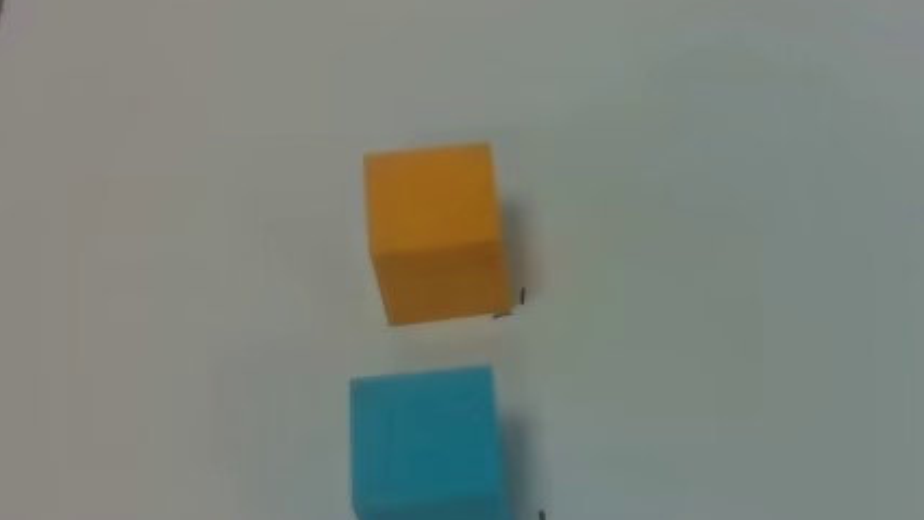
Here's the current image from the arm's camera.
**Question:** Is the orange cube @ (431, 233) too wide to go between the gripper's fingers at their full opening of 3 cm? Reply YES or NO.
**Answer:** YES

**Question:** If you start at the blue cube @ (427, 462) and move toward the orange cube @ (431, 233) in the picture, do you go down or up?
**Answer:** up

